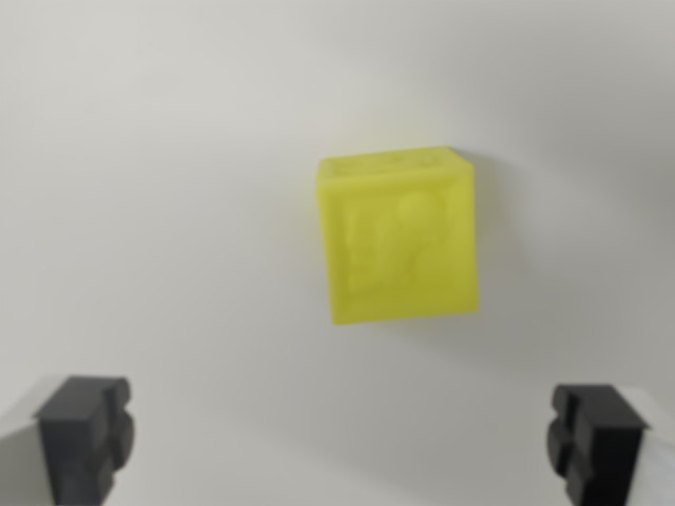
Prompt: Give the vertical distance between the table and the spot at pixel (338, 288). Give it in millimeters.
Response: 49

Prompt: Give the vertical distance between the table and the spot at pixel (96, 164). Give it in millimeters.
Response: 0

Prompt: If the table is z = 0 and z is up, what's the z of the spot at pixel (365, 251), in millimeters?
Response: 49

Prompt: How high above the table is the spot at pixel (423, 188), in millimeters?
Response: 50

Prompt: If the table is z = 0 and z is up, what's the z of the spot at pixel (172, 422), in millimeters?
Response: 0

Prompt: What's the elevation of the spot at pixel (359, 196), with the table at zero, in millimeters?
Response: 49

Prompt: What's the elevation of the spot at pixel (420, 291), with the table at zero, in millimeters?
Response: 51

